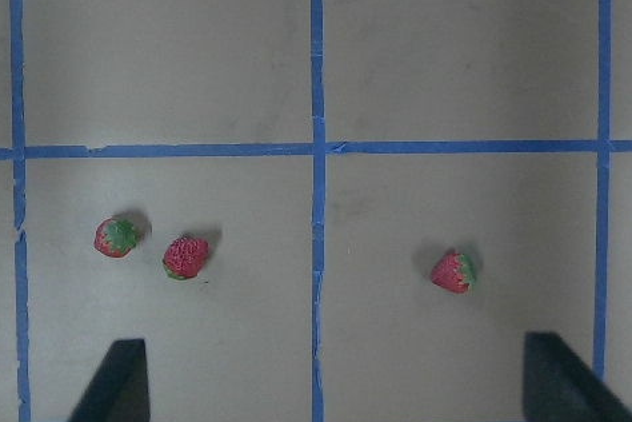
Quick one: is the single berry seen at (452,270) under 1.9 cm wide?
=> No
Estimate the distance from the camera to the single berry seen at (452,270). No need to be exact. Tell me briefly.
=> Depth: 49 cm.
